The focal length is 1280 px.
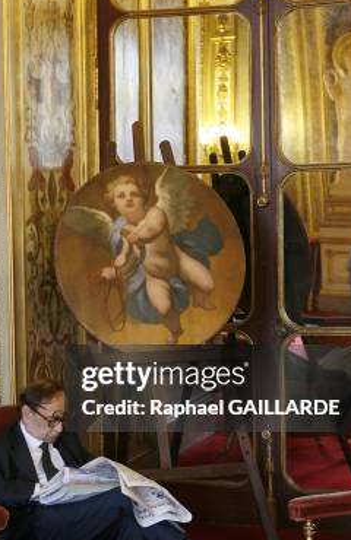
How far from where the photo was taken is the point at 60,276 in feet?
16.8

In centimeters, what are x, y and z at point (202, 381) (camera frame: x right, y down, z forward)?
(12, 48, 548)

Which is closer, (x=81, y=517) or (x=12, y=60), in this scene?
(x=81, y=517)

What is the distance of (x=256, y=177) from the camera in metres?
5.65

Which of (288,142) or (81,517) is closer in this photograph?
(81,517)

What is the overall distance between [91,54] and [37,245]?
98 cm

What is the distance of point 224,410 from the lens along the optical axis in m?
5.67

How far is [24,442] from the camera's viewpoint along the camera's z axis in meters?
4.57

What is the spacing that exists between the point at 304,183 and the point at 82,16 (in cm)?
127

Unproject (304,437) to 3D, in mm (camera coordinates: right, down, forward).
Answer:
(579, 749, 5744)

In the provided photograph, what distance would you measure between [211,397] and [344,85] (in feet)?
4.89

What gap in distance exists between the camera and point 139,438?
581 cm

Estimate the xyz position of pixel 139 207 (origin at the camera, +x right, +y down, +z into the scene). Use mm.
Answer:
(-143, -249, 5103)

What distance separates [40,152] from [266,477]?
5.77 ft

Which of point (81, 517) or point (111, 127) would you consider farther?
point (111, 127)

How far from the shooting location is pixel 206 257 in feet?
16.6

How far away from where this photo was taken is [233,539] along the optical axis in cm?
556

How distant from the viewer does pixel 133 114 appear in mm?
5868

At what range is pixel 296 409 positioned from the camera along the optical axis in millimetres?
5767

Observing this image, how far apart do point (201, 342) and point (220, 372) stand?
0.55m

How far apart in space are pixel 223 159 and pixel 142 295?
930mm
